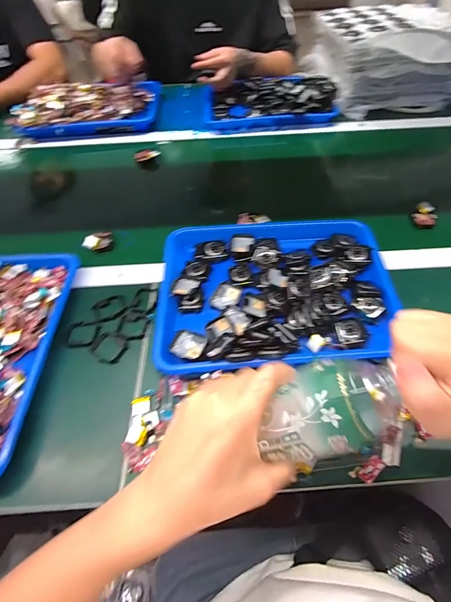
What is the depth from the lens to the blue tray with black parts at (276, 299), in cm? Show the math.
Edges: (155, 313), (400, 299)
True size across the view ~ 35.2 cm
Size in the image = sqrt((400 - 155)**2 + (313 - 299)**2) = 245 px
Focal length ~ 330 px
Depth = focal length * true size / size in the image = 330 * 35.2 / 245 = 47.4 cm
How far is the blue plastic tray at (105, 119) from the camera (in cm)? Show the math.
Edges: (12, 114), (159, 104)
True size across the view ~ 37.9 cm
Size in the image = sqrt((159 - 12)**2 + (114 - 104)**2) = 147 px
Depth = focal length * true size / size in the image = 330 * 37.9 / 147 = 85.1 cm
